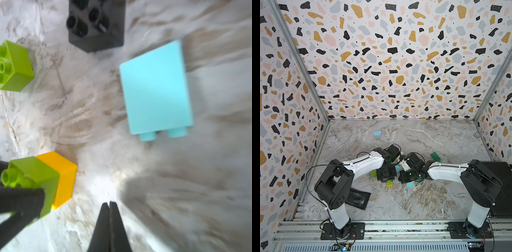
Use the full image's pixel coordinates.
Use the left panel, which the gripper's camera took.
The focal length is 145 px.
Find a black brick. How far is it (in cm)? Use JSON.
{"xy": [95, 24], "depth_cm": 7.9}
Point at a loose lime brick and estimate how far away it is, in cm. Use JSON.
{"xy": [13, 66], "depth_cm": 12.8}
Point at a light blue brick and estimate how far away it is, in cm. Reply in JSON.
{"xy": [155, 89], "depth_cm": 7.4}
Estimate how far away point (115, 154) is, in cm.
10.6
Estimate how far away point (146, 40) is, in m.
0.089
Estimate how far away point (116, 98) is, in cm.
10.2
